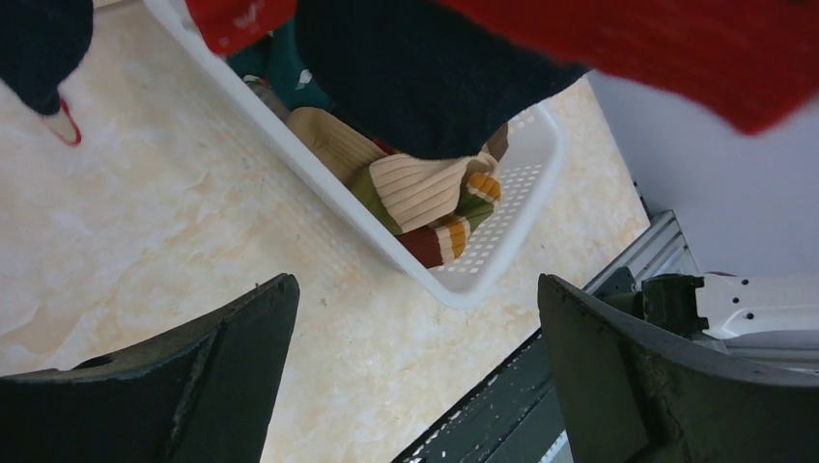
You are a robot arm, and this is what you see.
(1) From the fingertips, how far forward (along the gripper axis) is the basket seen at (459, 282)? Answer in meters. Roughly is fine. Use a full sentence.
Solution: Counting only the direction the gripper points, the basket seen at (459, 282) is ahead of the jaw tips by 0.12 meters.
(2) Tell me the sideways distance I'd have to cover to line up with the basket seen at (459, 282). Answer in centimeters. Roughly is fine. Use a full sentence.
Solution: To be in line with the basket seen at (459, 282), the fingertips should slide 4 centimeters right.
